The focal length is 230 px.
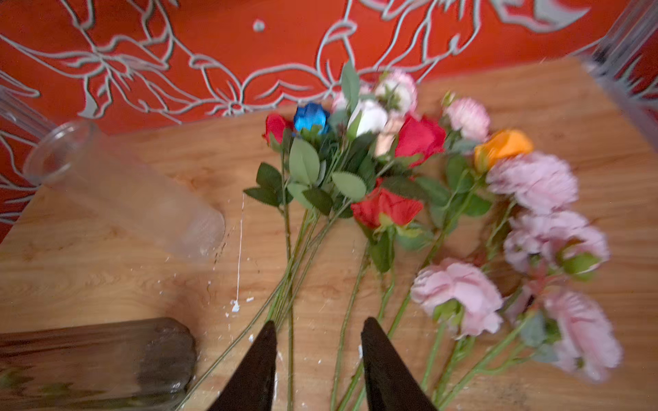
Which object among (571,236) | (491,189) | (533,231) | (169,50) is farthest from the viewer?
(169,50)

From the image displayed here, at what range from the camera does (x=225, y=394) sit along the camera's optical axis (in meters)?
0.060

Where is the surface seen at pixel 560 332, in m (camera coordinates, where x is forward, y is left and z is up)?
(0.189, -0.197, -0.103)

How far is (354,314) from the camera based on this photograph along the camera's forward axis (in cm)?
27.5

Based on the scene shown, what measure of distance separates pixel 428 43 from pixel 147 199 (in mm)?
478

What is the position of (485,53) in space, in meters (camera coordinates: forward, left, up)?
(0.408, -0.292, 0.240)

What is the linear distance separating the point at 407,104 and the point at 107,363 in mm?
445

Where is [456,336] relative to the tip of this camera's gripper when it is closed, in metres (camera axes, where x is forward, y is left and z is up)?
(0.128, -0.132, -0.075)

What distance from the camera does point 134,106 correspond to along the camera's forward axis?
0.530 m

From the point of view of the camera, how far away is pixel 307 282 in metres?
0.304

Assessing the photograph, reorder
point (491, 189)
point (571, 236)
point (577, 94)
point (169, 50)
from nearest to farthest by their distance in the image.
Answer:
point (571, 236), point (491, 189), point (577, 94), point (169, 50)

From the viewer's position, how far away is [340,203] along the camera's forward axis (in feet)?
1.054

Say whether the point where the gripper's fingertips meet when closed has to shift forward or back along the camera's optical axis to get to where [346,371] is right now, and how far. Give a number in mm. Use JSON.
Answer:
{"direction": "forward", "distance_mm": 155}

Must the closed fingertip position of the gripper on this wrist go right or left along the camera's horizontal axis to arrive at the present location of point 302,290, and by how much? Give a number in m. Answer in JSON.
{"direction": "left", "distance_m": 0.024}

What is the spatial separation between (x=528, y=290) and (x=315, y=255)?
0.751 feet

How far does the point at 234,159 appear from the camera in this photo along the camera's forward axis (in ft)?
1.453

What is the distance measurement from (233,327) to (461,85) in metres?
0.512

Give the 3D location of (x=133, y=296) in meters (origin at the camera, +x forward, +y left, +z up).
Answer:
(0.351, 0.286, -0.139)

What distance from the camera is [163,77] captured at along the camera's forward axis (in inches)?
18.49

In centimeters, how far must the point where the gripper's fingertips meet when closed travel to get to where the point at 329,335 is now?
20.2

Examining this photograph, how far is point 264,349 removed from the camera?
0.075 metres

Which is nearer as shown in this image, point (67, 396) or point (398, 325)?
point (67, 396)

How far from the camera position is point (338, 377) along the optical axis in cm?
24.8

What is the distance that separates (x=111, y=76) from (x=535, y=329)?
75.6cm

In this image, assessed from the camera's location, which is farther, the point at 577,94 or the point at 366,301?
the point at 577,94

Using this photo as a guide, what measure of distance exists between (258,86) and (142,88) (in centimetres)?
25.2

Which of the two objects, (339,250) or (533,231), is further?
(339,250)
